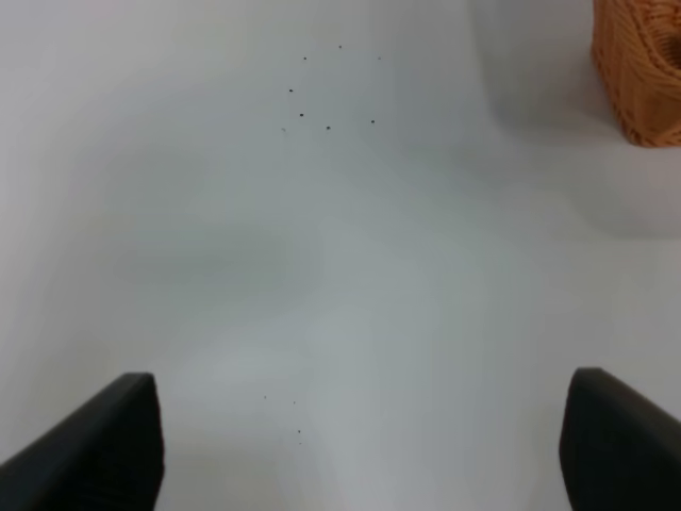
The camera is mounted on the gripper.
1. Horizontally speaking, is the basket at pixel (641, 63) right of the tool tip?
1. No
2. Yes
2
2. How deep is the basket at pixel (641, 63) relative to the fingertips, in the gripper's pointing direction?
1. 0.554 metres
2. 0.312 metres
2
